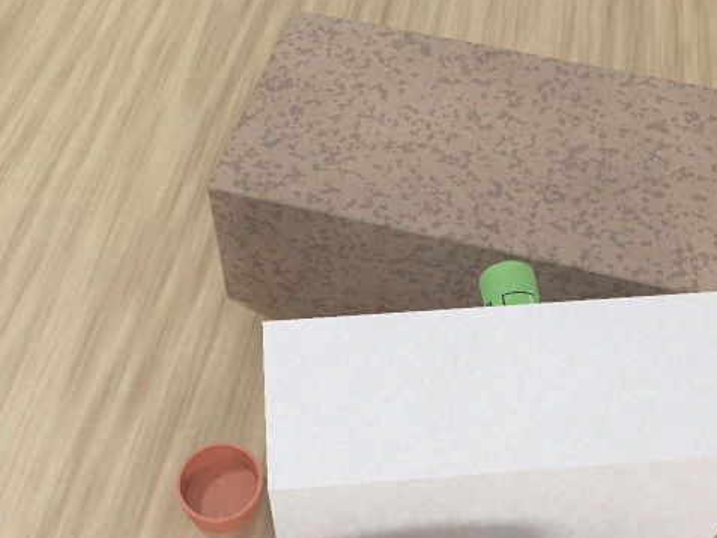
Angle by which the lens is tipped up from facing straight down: 36 deg
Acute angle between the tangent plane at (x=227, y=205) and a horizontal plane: 90 deg
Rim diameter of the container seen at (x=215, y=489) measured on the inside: 0.031 meters
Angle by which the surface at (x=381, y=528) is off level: 90 deg
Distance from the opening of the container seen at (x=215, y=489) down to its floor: 0.013 meters
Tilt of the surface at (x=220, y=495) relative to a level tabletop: 0 deg
